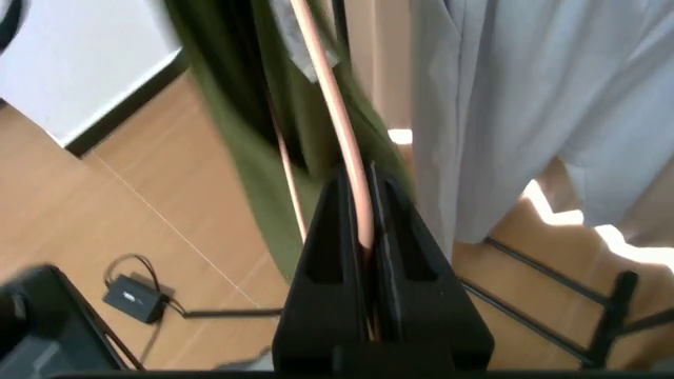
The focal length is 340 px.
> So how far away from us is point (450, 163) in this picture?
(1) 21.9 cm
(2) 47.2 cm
2
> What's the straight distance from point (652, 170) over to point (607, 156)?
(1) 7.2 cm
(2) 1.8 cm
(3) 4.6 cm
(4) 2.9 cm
1
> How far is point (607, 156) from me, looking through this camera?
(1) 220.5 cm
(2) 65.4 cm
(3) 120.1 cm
2
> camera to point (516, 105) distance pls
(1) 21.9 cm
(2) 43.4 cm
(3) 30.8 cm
2
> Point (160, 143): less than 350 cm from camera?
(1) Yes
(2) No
1
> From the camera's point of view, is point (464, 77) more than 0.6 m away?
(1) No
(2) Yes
1
